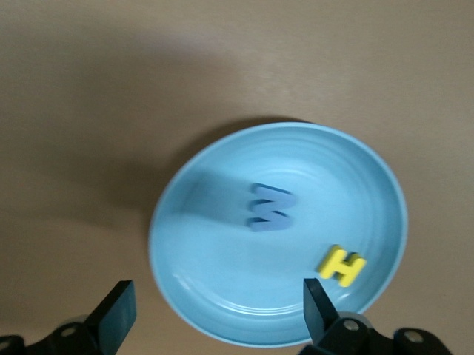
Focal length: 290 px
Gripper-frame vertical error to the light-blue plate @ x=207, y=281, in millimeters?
Move the gripper 36 mm down.
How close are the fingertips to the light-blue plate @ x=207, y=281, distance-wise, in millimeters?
My estimate: 84 mm.
